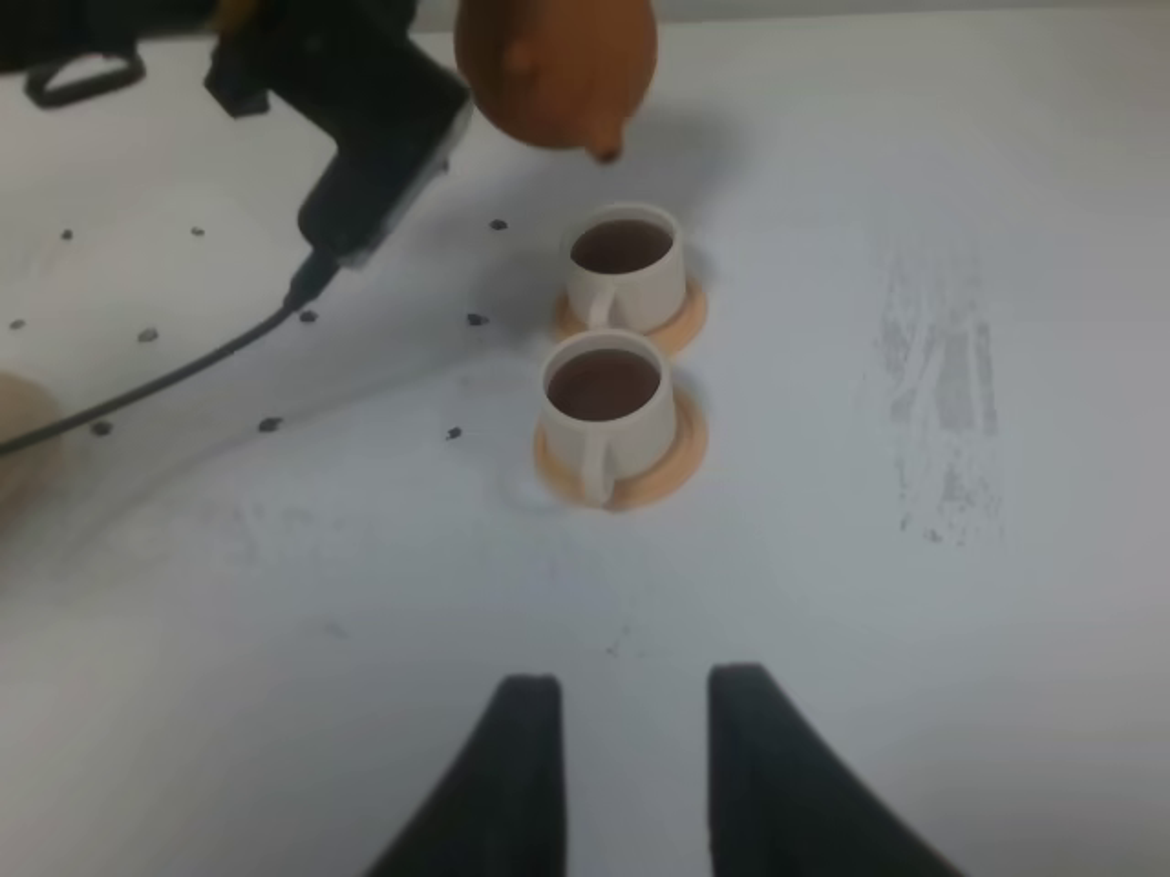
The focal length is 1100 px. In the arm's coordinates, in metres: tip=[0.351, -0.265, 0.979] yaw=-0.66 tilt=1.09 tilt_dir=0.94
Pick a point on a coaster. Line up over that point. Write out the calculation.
Coaster: pixel (680, 464)
Going straight down, the gripper lands: below the image
Error right in the image ≈ 0.020 m
Error up in the image ≈ 0.228 m
Image right, in the arm's axes = (cos(yaw), sin(yaw)) = (cos(-0.66), sin(-0.66)) = (0.790, -0.613)
Image up, in the arm's axes = (-sin(yaw), cos(yaw)) = (0.613, 0.790)
Move = error right · image right + error up · image up = 0.020 · (0.790, -0.613) + 0.228 · (0.613, 0.790) = (0.156, 0.168) m
New position = tip + move = (0.351, -0.265) + (0.156, 0.168) = (0.507, -0.097) m
Length of the move = √(0.156² + 0.168²) = 0.229 m
Already lined up (within 0.02 m)? 0.229 ≥ 0.02, so no
